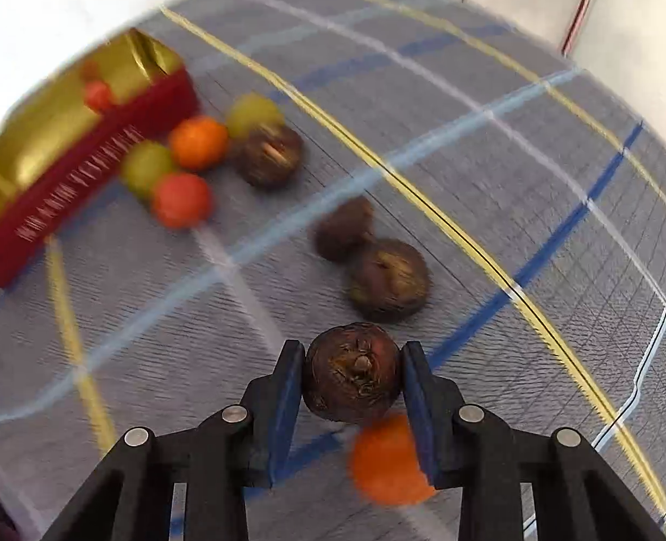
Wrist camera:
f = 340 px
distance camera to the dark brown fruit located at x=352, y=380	105 millimetres
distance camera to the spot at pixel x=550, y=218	173 millimetres
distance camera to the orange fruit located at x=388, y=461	102 millimetres
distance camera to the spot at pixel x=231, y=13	316 millimetres
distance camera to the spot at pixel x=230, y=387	141 millimetres
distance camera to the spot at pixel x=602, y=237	166 millimetres
